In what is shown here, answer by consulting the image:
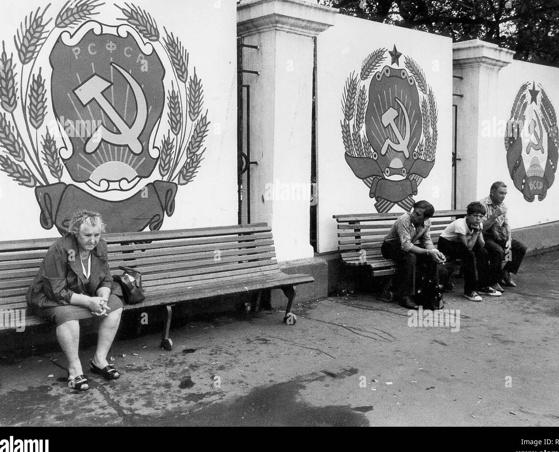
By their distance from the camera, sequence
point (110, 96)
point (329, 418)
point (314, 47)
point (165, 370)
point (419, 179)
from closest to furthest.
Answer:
point (329, 418), point (165, 370), point (110, 96), point (314, 47), point (419, 179)

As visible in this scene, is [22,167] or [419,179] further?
[419,179]

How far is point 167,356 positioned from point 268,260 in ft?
5.22

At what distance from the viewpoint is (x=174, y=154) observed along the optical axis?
19.4ft

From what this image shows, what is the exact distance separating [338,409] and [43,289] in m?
2.13

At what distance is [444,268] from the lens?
740cm

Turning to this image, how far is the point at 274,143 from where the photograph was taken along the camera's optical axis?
646 cm

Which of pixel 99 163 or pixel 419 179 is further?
pixel 419 179

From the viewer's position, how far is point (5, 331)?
4275 mm

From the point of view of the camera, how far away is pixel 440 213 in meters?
8.17

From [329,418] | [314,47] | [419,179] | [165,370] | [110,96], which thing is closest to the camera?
[329,418]

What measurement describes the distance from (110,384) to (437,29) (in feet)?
38.3

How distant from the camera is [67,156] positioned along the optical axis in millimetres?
5288

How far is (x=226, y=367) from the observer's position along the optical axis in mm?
4729

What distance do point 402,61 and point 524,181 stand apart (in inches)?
140

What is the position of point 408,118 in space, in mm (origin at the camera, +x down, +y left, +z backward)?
(-1346, -1620, -7990)

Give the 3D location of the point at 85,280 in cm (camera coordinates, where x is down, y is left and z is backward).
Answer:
(38, 135, -451)

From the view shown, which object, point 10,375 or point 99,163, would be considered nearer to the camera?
point 10,375

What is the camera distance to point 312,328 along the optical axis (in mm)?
5840

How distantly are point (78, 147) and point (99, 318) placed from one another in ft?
5.30

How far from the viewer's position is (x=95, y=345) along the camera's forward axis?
5176 mm

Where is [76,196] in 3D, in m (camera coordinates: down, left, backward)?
(-0.24, 1.68, -5.35)

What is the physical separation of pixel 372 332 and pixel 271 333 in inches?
35.6
